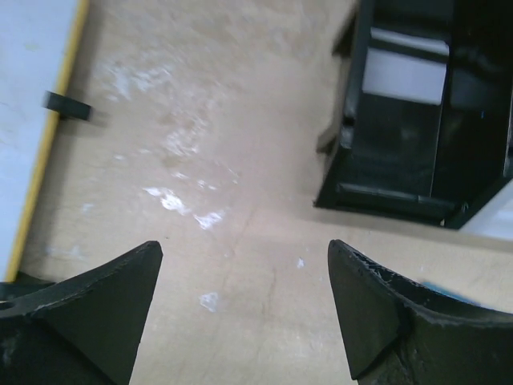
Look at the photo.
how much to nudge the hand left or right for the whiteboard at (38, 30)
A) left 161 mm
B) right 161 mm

A

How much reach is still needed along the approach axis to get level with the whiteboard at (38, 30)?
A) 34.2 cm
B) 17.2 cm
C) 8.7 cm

B

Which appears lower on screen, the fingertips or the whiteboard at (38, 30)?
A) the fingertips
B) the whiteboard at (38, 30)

A

